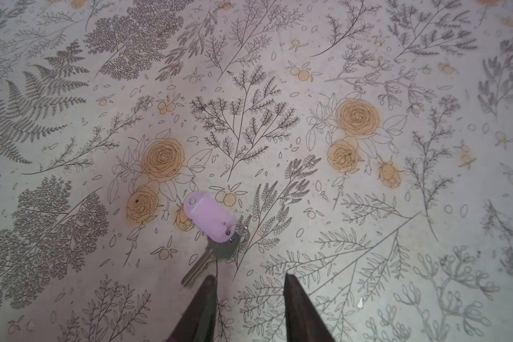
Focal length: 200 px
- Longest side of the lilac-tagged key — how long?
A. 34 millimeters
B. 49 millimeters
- B
